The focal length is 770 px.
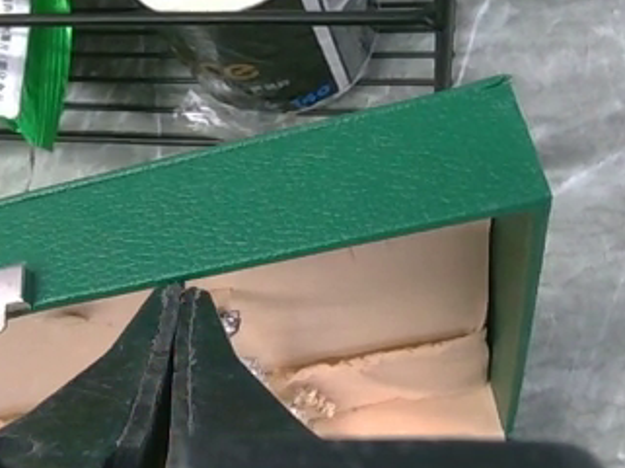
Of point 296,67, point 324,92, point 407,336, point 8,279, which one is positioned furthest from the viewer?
point 324,92

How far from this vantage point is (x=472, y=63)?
381 millimetres

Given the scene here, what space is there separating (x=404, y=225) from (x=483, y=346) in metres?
0.123

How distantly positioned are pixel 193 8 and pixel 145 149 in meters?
0.144

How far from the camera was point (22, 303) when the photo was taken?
14.3 centimetres

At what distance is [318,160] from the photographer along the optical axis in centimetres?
15.1

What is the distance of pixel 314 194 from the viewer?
0.148m

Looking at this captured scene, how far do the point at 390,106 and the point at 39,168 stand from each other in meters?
0.294

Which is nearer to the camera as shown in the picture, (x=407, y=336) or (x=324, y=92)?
(x=407, y=336)

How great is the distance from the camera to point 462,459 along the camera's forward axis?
0.035m

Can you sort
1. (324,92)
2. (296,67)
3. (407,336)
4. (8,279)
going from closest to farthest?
1. (8,279)
2. (407,336)
3. (296,67)
4. (324,92)

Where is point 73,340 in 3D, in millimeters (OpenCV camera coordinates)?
(-66, 30, 207)

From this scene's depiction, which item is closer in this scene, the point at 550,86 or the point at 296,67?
the point at 296,67

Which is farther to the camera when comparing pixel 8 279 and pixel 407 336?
pixel 407 336

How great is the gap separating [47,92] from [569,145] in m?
0.235

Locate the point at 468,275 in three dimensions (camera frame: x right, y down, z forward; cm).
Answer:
(4.0, 1.1, 21.0)

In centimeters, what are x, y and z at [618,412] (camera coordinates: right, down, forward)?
(12.6, 7.4, 33.9)

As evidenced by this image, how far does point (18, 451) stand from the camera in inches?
2.77

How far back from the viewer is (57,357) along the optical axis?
0.218m

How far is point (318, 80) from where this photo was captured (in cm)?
34.4

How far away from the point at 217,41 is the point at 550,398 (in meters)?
0.205

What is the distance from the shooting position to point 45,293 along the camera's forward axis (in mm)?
147
